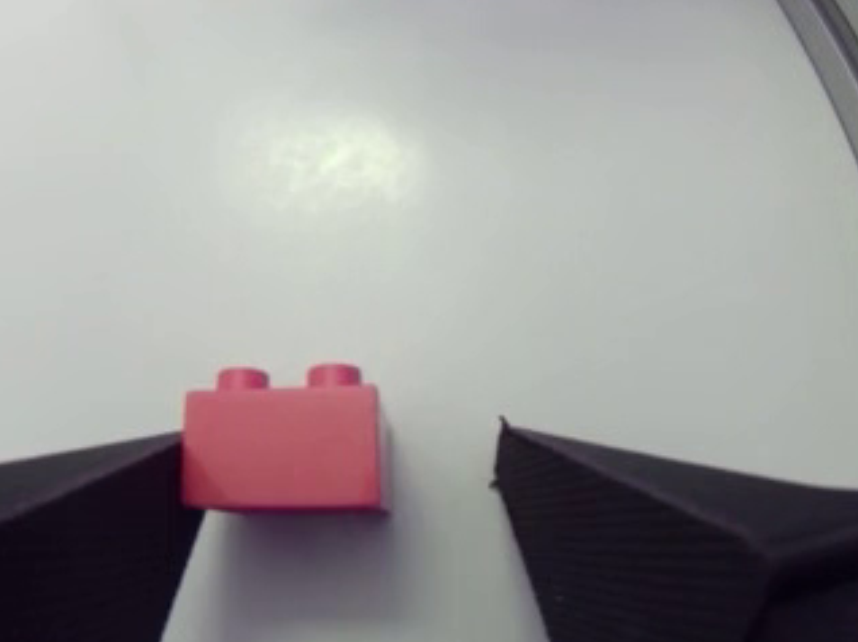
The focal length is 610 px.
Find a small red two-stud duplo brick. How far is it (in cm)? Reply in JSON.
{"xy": [287, 441], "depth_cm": 9.3}
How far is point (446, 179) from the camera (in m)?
0.142
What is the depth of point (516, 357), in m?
0.124
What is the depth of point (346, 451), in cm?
9.1
